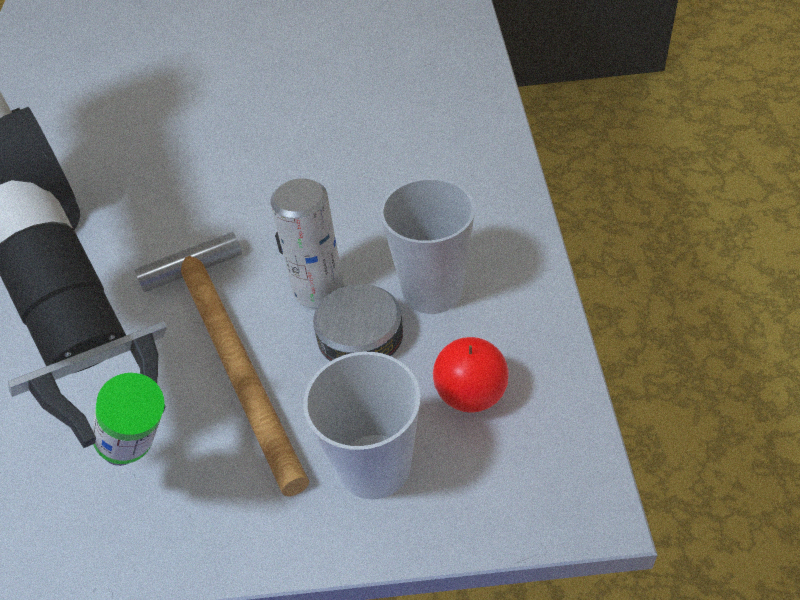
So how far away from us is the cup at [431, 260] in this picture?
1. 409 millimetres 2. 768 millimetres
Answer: 2
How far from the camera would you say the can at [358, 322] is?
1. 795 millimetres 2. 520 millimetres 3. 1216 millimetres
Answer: 1
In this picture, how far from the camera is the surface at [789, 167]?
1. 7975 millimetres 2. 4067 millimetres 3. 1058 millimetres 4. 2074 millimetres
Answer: 4
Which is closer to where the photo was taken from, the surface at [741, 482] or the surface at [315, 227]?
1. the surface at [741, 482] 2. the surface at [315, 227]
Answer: 2
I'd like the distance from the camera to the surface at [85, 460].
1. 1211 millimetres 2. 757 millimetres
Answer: 2
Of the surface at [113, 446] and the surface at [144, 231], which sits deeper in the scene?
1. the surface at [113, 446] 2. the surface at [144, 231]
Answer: 2
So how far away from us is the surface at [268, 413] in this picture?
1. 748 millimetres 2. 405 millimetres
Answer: 1
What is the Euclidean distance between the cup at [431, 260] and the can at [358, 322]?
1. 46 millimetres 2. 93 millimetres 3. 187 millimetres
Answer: 2
